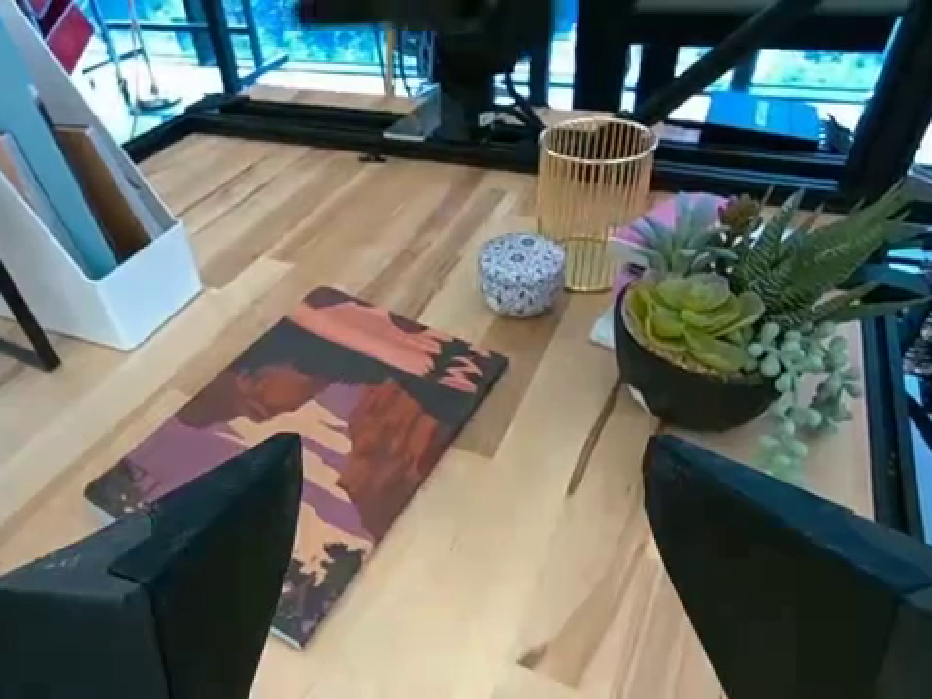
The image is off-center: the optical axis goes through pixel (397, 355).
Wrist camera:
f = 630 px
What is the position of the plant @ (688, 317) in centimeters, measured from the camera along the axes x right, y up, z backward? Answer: (15.0, 2.0, -32.5)
